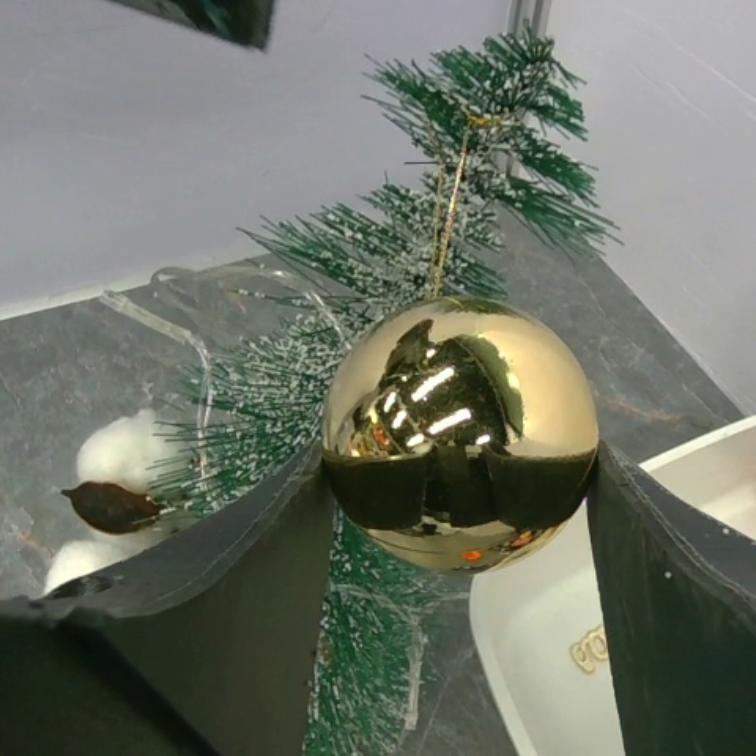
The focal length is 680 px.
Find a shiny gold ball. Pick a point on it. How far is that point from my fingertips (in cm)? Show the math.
Where the fingertips would meet: pixel (464, 459), depth ≈ 14.9 cm
Shiny gold ball: pixel (460, 416), depth ≈ 12.3 cm
Ahead = object depth - fingertip depth = 12.3 - 14.9 = -2.6 cm
Right of the fingertips ≈ 0.0 cm
Down from the fingertips ≈ -1.1 cm
Total distance = sqrt(ahead^2 + right^2 + down^2) = sqrt((-2.6)^2 + 0.0^2 + (-1.1)^2) = 2.8 cm
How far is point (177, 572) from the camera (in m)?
0.079
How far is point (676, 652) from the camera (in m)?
0.082
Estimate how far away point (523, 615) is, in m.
0.481
